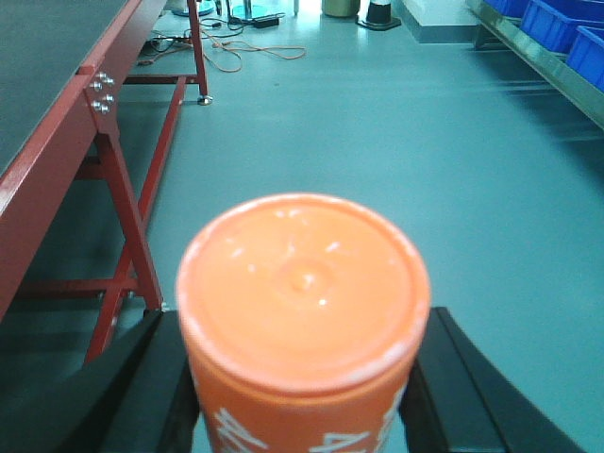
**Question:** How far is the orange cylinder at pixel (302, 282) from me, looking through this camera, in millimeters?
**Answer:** Maybe 96 millimeters.

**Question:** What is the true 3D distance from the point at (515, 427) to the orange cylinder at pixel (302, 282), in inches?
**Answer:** 1.7 inches or so.

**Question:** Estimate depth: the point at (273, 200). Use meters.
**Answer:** 0.108 meters.

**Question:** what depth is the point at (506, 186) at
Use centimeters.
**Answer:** The depth is 190.5 centimeters.

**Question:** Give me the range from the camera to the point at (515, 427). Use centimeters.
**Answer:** 7.8 centimeters or so.

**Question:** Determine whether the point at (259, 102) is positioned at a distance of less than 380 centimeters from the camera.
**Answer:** yes

